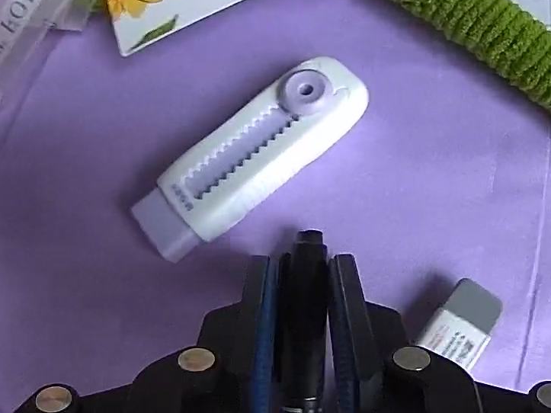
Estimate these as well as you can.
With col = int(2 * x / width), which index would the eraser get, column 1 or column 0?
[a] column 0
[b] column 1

b

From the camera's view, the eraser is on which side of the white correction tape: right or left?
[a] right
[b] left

a

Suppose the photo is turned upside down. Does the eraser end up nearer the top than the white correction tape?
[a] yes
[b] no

a

